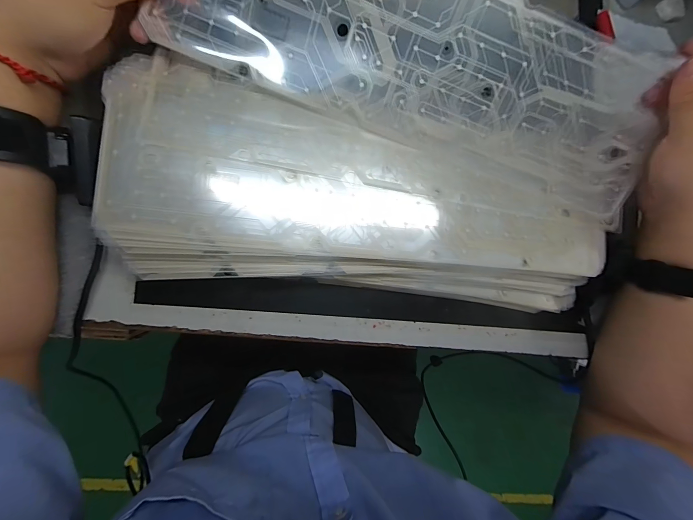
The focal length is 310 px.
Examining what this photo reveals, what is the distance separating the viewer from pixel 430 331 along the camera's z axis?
32.6 cm

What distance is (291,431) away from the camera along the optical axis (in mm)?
363

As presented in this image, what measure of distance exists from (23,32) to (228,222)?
0.168 m

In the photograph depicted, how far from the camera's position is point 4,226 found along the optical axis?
0.731 ft

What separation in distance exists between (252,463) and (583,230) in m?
0.391

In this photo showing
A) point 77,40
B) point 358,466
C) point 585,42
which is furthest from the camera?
point 358,466

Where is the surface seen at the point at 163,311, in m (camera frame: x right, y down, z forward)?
(-0.170, 0.048, 0.290)

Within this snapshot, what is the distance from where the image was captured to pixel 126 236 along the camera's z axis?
0.778 ft

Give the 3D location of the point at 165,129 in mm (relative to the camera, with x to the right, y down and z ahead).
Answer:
(-142, -102, 244)

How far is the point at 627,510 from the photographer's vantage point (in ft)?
0.795

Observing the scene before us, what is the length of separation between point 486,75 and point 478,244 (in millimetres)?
138

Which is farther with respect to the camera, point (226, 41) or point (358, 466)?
point (358, 466)

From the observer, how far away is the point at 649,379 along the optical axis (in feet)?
0.964

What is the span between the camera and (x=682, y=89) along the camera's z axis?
0.238 metres

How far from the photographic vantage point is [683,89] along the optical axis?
237 mm

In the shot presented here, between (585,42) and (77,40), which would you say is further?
(585,42)

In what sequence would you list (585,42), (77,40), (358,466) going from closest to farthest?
(77,40), (585,42), (358,466)

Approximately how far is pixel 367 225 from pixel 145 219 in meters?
0.172

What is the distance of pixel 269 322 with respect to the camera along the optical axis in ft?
0.990

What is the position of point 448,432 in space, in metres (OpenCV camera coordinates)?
(0.455, 0.769, 1.385)

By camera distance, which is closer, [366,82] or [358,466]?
[366,82]

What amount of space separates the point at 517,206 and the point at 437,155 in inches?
3.52

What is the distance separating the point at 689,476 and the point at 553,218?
254 millimetres
